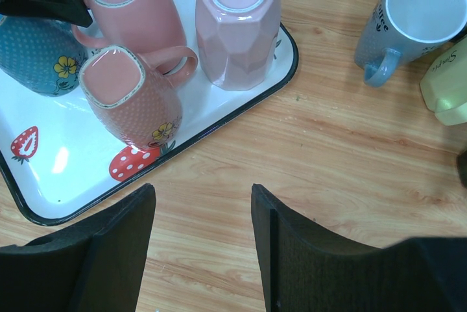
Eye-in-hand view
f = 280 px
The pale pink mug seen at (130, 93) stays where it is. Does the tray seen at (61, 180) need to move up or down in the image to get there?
up
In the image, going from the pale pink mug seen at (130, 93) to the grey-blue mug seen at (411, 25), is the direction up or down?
up
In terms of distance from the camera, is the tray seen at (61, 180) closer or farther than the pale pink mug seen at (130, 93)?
farther
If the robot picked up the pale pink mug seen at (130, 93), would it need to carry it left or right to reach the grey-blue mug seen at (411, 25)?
right
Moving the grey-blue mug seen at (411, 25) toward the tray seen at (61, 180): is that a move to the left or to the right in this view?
left
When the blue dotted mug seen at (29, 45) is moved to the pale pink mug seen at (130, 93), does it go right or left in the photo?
right
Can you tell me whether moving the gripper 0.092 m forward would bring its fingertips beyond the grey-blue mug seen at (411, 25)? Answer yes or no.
no
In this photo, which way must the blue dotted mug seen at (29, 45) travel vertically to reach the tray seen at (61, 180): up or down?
down
